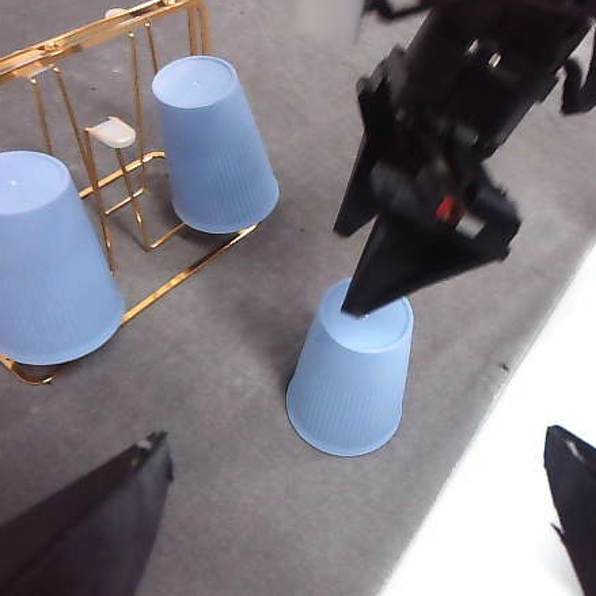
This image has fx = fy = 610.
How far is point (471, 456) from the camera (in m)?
0.432
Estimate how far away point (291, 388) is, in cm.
41.7
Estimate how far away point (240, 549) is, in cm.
37.3
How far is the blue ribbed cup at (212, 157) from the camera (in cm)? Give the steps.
True size ≈ 12.4 cm
Endpoints: (180, 60), (237, 230)
Size in the image = √((237 - 180)² + (230 - 60)²) = 179 px
Distance from the camera = focal length × true size / size in the image = 610 × 12.4 / 179 = 42.3 cm
